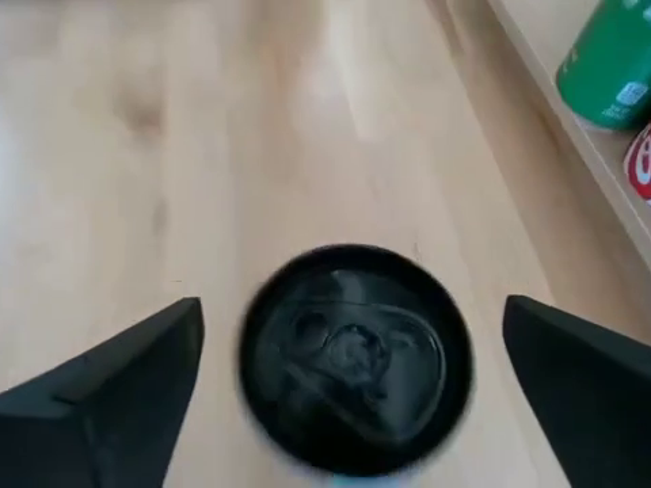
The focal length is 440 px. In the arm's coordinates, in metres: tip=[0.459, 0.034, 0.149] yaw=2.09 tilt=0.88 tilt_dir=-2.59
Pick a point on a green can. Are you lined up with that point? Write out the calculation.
Green can: at (647, 41)
Spot straight below the gripper: (343, 416)
Gap right in the picture ≈ 0.152 m
Gap up in the picture ≈ 0.155 m
Picture right, in the arm's axes = (cos(yaw), sin(yaw)) = (cos(2.09), sin(2.09)) = (-0.496, 0.868)
Picture up, in the arm's axes = (-sin(yaw), cos(yaw)) = (-0.868, -0.496)
Move = gap right * picture right + gap up * picture up = 0.152 * (-0.496, 0.868) + 0.155 * (-0.868, -0.496) = (-0.210, 0.055) m
Goal = tip + move = (0.459, 0.034) + (-0.210, 0.055) = (0.249, 0.089) m
Distance to move = sqrt((-0.210)^2 + 0.055^2) = 0.217 m
Lined up (within 0.02 m)? 0.217 >= 0.02, so no
